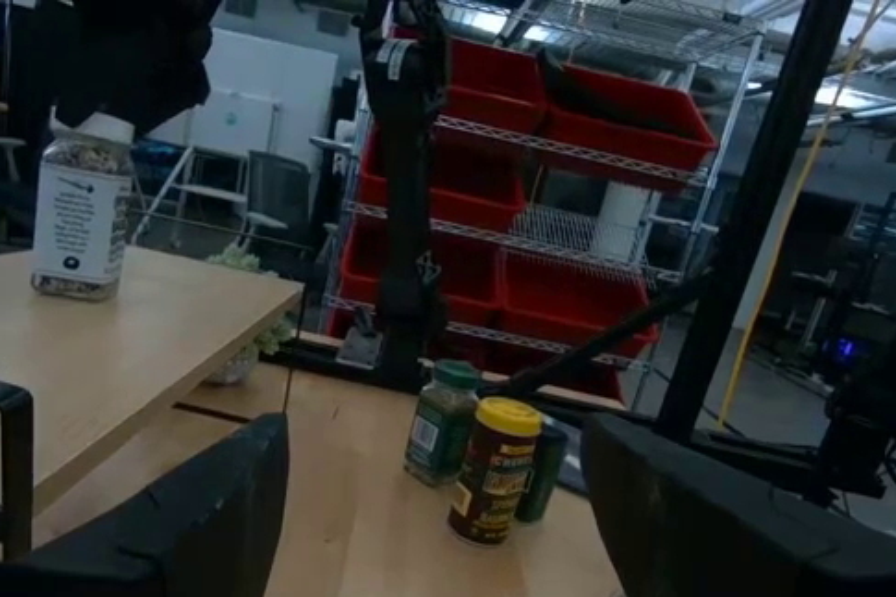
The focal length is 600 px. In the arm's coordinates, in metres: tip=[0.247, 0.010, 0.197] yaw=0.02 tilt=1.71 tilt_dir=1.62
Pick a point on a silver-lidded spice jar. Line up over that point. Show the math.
Silver-lidded spice jar: at (84, 178)
Going straight down, the gripper lands: below the picture
Gap right in the picture ~ -0.181 m
Gap up in the picture ~ 0.225 m
Picture right, in the arm's axes = (cos(yaw), sin(yaw)) = (cos(0.02), sin(0.02)) = (1.000, 0.020)
Picture up, in the arm's axes = (-sin(yaw), cos(yaw)) = (-0.020, 1.000)
Move = gap right * picture right + gap up * picture up = -0.181 * (1.000, 0.020) + 0.225 * (-0.020, 1.000) = (-0.185, 0.221) m
New position = tip + move = (0.247, 0.010) + (-0.185, 0.221) = (0.062, 0.231) m
Distance to move = sqrt((-0.185)**2 + 0.221**2) = 0.288 m
Lined up before the move (within 0.02 m)? 0.288 >= 0.02, so no
